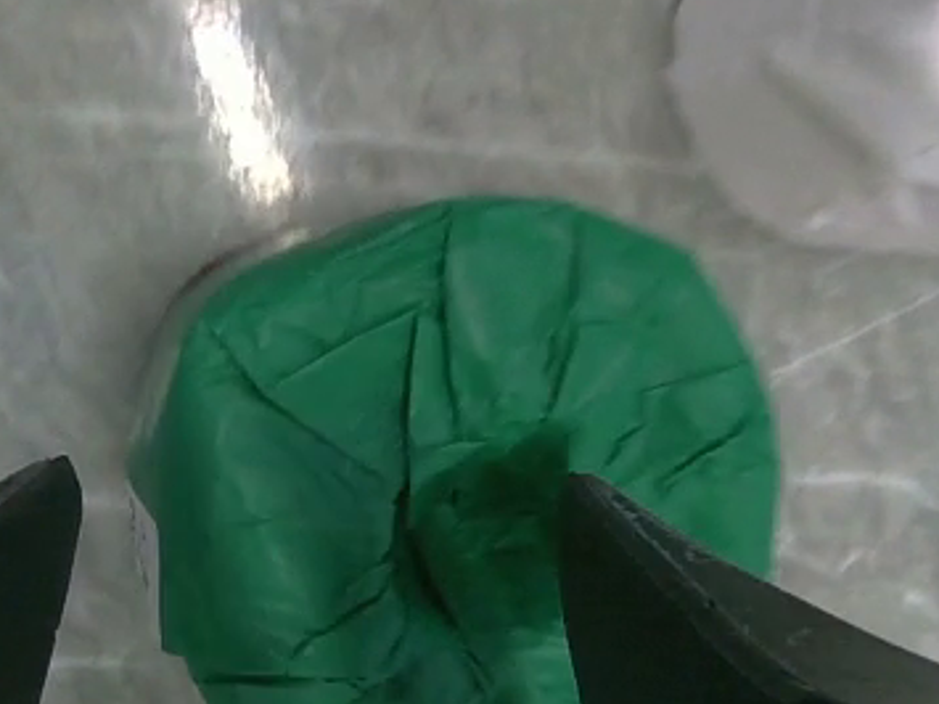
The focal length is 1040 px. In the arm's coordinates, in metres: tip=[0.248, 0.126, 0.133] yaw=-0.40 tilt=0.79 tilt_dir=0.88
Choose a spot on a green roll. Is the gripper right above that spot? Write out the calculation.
Green roll: at (376, 400)
Spot straight below the gripper: (312, 489)
Error right in the image ~ 0.007 m
Error up in the image ~ 0.014 m
Image right, in the arm's axes = (cos(yaw), sin(yaw)) = (cos(-0.40), sin(-0.40)) = (0.921, -0.389)
Image up, in the arm's axes = (-sin(yaw), cos(yaw)) = (0.389, 0.921)
Move = error right * image right + error up * image up = 0.007 * (0.921, -0.389) + 0.014 * (0.389, 0.921) = (0.012, 0.010) m
Goal = tip + move = (0.248, 0.126) + (0.012, 0.010) = (0.260, 0.136) m
Distance to move = sqrt(0.012**2 + 0.010**2) = 0.016 m
Lined up (within 0.02 m)? 0.016 < 0.02, so yes
